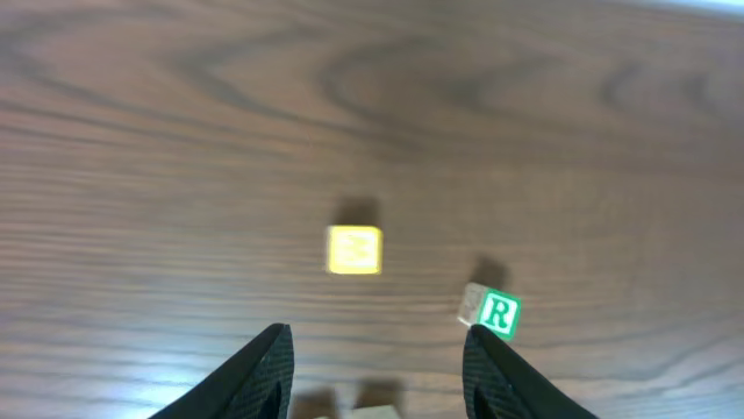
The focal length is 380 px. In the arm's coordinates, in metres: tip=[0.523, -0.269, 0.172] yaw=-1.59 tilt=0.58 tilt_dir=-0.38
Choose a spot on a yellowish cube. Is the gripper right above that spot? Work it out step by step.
Yellowish cube: pixel (355, 240)
Spot straight below the gripper: (317, 276)
Gap right in the image ~ 0.022 m
Gap up in the image ~ 0.025 m
Image right, in the arm's axes = (cos(yaw), sin(yaw)) = (cos(-1.59), sin(-1.59)) = (-0.019, -1.000)
Image up, in the arm's axes = (-sin(yaw), cos(yaw)) = (1.000, -0.019)
Move = gap right * image right + gap up * image up = 0.022 * (-0.019, -1.000) + 0.025 * (1.000, -0.019) = (0.025, -0.022) m
Goal = tip + move = (0.523, -0.269) + (0.025, -0.022) = (0.548, -0.291) m
Distance to move = sqrt(0.025**2 + (-0.022)**2) = 0.033 m
Lined up (within 0.02 m)? 0.033 >= 0.02, so no
